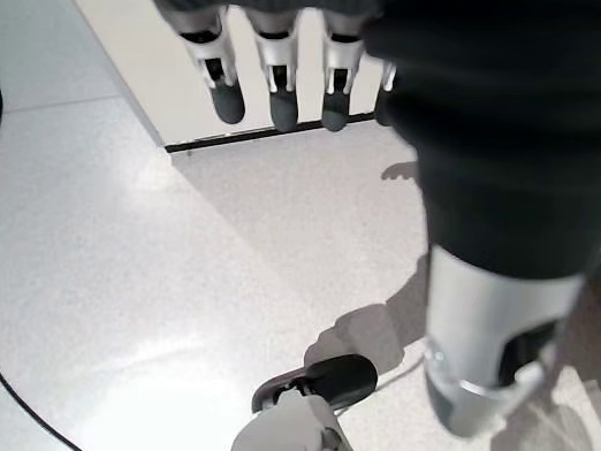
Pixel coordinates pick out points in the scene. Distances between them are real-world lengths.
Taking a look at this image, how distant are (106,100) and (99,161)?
0.143 metres

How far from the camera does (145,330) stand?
0.582 metres

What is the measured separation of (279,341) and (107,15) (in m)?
0.507

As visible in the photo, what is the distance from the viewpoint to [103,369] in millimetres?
560

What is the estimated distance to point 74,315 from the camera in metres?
0.591

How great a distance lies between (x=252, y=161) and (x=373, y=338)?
1.319ft

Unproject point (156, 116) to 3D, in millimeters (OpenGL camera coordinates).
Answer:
(-248, 187, -627)

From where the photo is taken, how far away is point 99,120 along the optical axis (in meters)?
0.734

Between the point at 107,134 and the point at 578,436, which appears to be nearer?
the point at 578,436

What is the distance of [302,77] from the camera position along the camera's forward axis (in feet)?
2.021

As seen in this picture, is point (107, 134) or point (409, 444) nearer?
point (409, 444)

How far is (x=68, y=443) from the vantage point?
20.64 inches

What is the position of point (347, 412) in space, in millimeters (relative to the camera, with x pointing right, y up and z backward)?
(73, -292, -540)

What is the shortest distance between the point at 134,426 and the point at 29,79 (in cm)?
72.0

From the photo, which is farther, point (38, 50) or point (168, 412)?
point (38, 50)

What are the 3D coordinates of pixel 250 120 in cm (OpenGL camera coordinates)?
(-9.5, 20.1, -68.7)

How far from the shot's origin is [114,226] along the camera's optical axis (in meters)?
0.650

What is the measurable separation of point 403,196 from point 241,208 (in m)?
0.311

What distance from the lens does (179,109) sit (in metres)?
0.621

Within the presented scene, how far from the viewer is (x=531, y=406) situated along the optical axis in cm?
54.1

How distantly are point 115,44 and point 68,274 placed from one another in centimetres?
37.9
